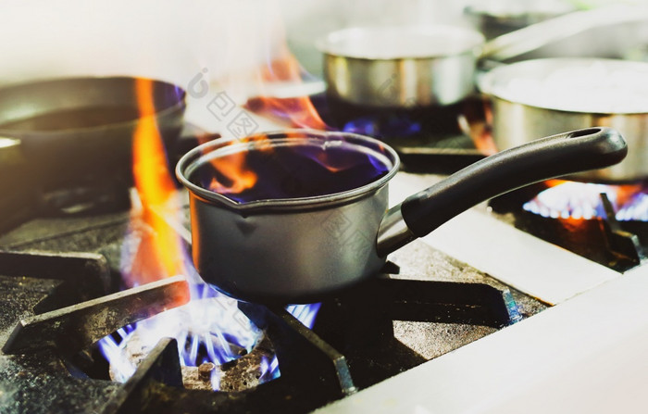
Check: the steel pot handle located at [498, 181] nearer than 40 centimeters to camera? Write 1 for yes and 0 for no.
0
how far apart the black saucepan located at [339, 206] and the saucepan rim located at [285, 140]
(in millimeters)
It's about 127 millimeters.
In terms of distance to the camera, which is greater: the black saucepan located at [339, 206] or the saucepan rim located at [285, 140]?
The saucepan rim, it's more distant.
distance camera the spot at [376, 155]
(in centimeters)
About 63.0 centimeters from the camera.
